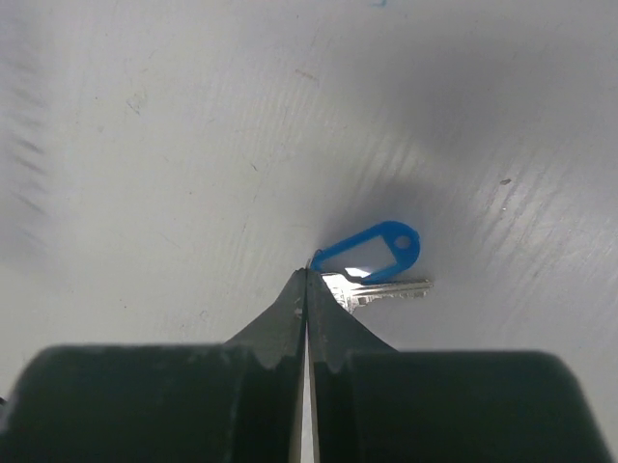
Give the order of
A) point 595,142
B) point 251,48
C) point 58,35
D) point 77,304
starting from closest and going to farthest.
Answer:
1. point 595,142
2. point 251,48
3. point 58,35
4. point 77,304

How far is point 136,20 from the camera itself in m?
0.167

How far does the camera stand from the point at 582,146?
0.123 metres

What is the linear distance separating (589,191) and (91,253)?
9.00 inches

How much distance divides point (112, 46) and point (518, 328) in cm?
21.3

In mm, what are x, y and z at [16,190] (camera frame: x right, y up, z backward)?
(-168, 26, -213)

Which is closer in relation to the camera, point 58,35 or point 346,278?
point 346,278

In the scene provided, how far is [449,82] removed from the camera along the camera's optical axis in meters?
0.132

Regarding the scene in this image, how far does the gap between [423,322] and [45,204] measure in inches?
8.18

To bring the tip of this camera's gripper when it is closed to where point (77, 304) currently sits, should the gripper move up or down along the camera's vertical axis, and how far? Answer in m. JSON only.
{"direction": "down", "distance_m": 0.022}

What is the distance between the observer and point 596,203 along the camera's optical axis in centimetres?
12.5

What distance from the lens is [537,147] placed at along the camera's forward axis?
12.7cm

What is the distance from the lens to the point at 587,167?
4.89 inches

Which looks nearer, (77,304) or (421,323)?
(421,323)

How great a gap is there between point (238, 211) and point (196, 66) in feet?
0.215

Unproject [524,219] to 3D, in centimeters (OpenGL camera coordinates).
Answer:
(7.6, 0.6, -13.3)

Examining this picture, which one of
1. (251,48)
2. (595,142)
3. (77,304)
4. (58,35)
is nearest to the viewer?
(595,142)

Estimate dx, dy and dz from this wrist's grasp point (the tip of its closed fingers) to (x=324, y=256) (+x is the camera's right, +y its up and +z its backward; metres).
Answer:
(0.008, 0.009, -0.009)

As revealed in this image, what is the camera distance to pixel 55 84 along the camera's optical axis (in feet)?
0.620

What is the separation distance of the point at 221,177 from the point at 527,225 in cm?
12.5

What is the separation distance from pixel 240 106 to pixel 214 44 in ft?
0.091

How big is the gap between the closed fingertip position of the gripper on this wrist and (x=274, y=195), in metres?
0.040

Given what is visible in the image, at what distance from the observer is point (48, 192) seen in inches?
8.09

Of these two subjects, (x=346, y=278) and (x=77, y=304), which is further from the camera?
(x=77, y=304)

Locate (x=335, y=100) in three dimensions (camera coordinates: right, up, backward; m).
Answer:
(0.010, 0.053, -0.146)

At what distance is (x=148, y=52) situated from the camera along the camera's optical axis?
0.168 meters

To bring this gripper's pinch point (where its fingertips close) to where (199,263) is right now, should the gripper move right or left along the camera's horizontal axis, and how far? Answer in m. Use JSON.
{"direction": "left", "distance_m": 0.052}
